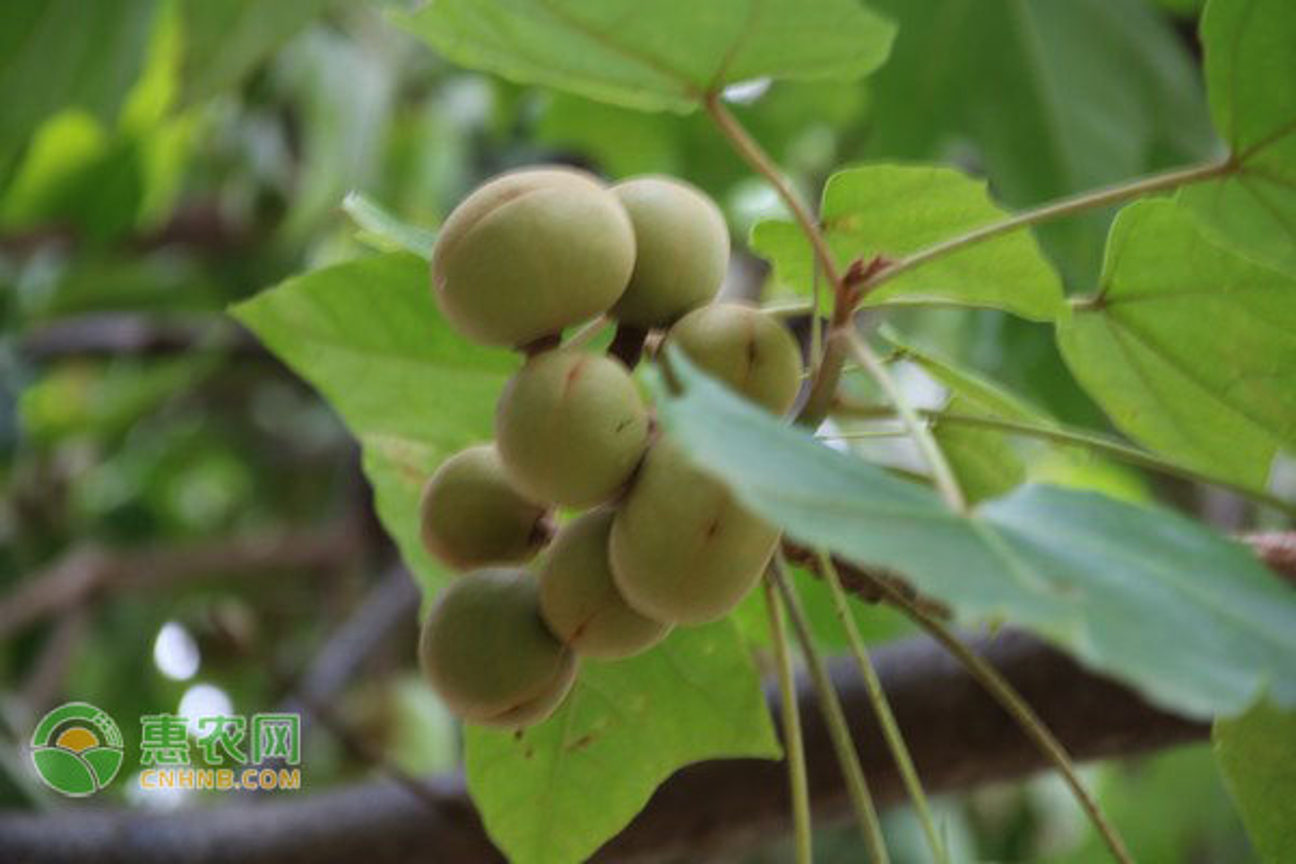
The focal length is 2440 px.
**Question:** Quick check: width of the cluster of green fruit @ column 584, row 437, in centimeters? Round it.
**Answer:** 8 centimeters

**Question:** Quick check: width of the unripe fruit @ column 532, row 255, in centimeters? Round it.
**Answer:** 5 centimeters

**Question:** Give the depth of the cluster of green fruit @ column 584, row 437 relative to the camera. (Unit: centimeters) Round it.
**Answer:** 58 centimeters

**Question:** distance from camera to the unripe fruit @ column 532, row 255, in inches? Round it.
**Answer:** 24 inches

